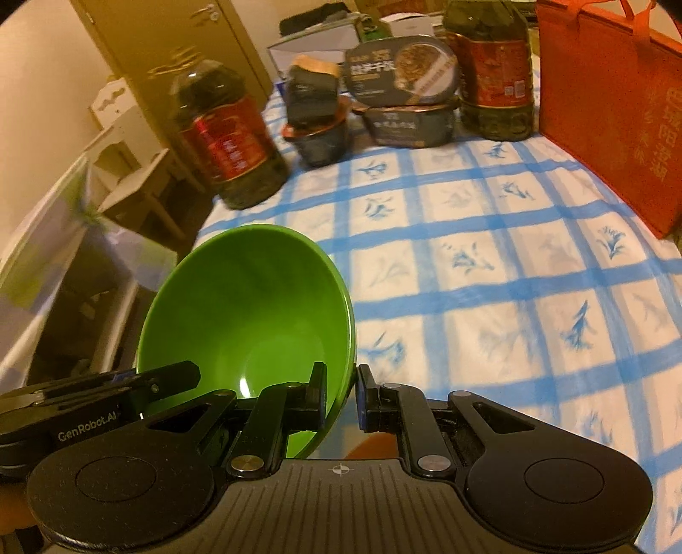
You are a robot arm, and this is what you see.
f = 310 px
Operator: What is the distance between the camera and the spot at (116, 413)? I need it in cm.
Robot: roughly 11.7 centimetres
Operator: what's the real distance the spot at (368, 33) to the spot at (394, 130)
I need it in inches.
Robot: roughly 23.3 inches
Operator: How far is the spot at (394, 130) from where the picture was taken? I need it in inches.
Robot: roughly 20.5 inches
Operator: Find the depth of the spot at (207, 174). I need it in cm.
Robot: roughly 55.5 centimetres
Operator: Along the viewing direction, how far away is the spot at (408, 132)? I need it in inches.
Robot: roughly 20.1 inches
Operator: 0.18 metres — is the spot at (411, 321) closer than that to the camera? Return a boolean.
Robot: false
